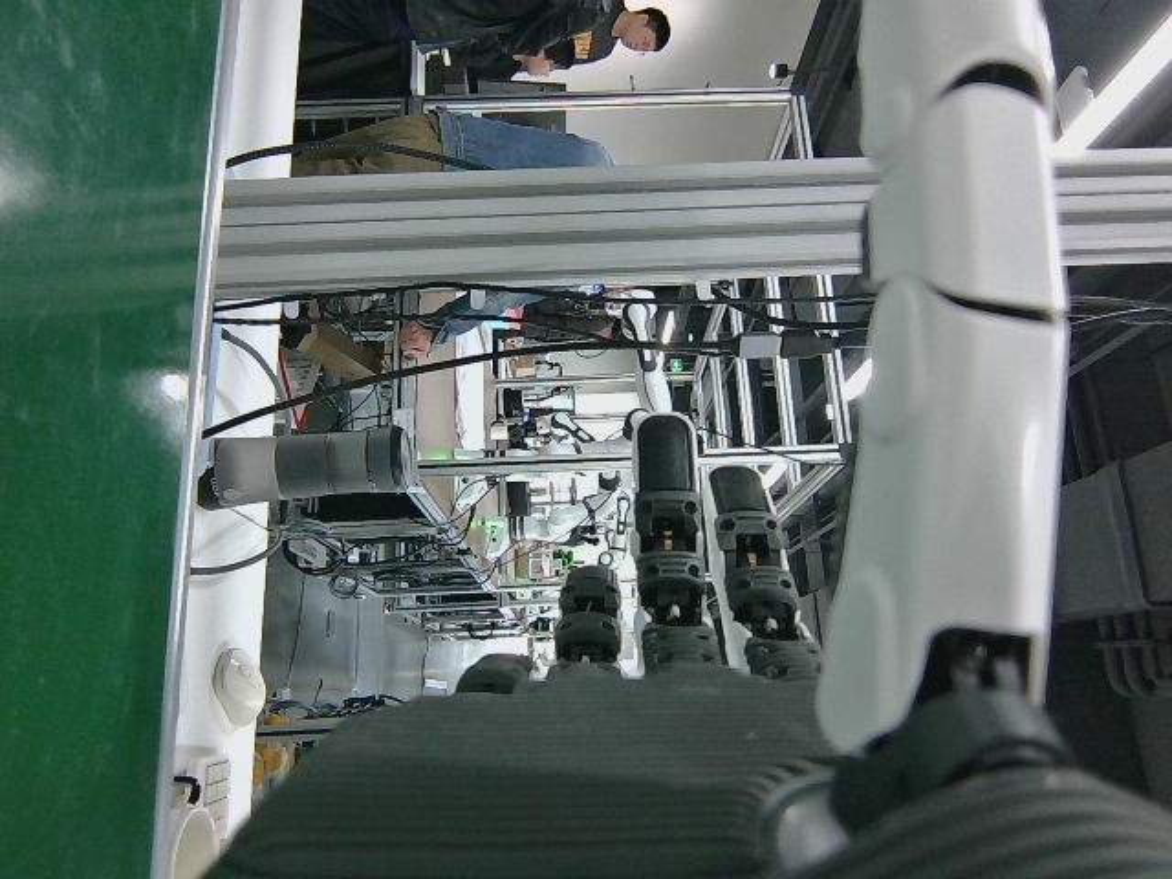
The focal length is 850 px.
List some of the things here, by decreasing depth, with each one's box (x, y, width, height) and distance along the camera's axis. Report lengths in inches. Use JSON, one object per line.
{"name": "white computer mouse", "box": [212, 648, 55, 79], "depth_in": 37.3}
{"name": "gray cylinder", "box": [200, 427, 216, 82], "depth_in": 35.2}

